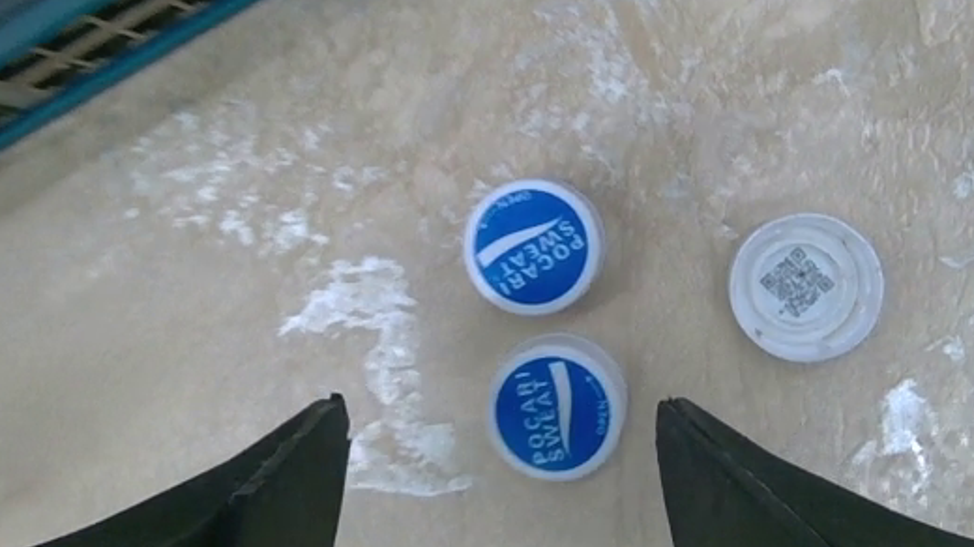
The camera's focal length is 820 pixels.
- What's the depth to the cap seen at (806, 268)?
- It's about 17 centimetres away.
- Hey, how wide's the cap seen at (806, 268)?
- That'd be about 3 centimetres.
